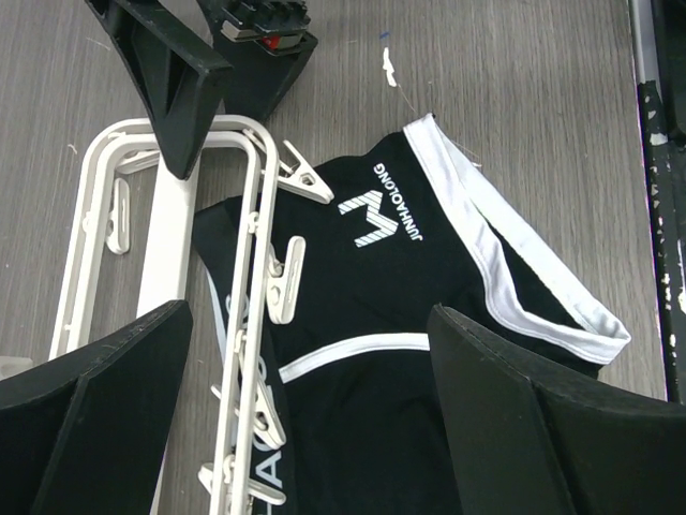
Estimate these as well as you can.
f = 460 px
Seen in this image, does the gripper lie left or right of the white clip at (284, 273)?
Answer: right
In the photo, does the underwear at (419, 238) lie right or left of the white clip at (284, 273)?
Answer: right
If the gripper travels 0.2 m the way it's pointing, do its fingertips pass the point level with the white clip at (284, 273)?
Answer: Yes.
